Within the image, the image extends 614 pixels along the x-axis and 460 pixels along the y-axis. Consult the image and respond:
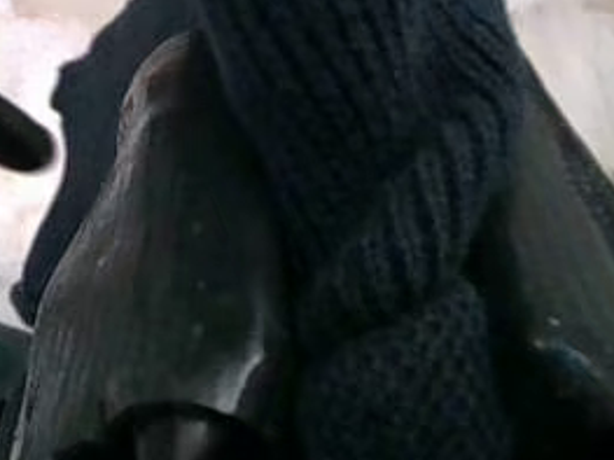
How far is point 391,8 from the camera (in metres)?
0.058

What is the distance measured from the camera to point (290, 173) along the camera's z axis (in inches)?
2.41

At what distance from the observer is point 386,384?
58mm

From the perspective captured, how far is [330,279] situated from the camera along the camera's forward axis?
60mm

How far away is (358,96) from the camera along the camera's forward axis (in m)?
0.059

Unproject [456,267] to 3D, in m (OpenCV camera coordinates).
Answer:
(0.009, 0.002, 0.060)

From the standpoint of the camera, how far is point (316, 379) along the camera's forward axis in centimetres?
5.9

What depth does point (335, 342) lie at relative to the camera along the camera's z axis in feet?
0.196

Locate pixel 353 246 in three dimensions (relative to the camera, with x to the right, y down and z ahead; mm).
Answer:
(3, 1, 60)

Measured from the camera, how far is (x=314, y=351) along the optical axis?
0.196ft

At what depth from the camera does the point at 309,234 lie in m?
0.062

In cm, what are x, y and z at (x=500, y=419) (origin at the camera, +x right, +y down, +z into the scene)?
(1.2, 1.1, 6.1)
